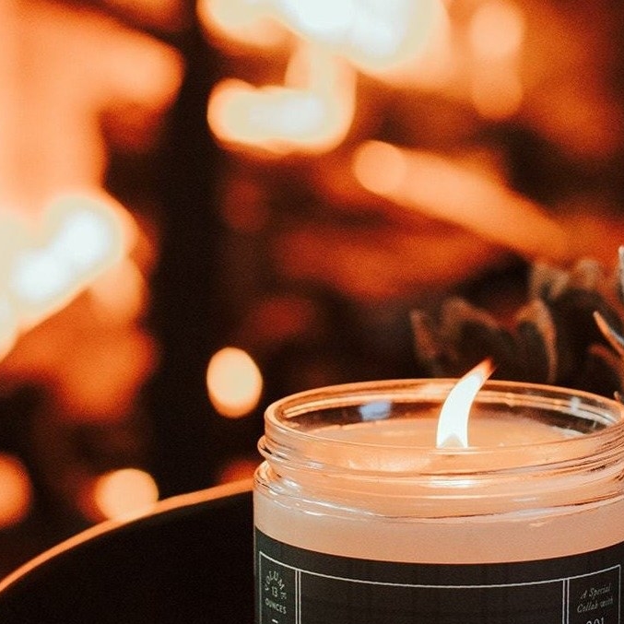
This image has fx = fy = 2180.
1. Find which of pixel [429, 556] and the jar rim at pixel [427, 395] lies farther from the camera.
the jar rim at pixel [427, 395]
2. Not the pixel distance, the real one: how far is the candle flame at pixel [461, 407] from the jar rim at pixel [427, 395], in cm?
4.3 cm
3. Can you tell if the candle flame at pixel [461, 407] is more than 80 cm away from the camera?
no
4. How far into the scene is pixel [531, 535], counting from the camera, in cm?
48.7 cm
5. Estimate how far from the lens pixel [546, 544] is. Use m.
0.489 m
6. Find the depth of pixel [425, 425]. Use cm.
56.4 cm
